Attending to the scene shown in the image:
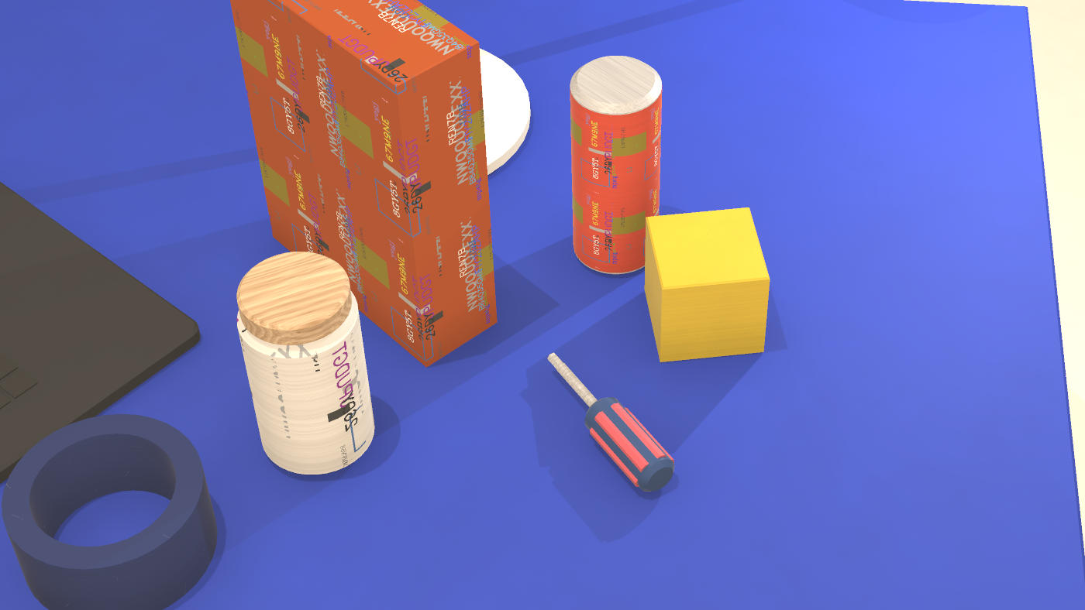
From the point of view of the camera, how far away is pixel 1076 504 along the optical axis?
0.98 meters

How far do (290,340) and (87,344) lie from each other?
197mm

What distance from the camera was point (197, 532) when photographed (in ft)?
3.09

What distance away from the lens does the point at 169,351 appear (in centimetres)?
106.5

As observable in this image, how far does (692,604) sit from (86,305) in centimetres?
41.6

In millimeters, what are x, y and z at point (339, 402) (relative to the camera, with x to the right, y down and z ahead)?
(-109, 53, 969)

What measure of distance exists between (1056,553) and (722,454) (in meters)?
0.19

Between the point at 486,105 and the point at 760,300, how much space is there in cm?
27.3

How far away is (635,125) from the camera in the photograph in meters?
1.03

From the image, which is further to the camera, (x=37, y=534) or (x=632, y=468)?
(x=632, y=468)

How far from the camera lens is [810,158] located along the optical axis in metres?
1.19

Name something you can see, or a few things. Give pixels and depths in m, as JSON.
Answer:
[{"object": "can", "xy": [614, 161], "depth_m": 1.046}, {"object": "jar", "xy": [305, 362], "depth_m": 0.937}]

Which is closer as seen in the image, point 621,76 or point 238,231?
point 621,76

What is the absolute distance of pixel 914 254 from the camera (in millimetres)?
1121

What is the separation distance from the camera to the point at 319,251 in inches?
43.34

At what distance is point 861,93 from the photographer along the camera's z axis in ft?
4.05

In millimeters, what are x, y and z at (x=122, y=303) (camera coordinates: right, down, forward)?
(-254, -1, 1092)

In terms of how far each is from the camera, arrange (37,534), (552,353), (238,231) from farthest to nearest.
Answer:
(238,231), (552,353), (37,534)
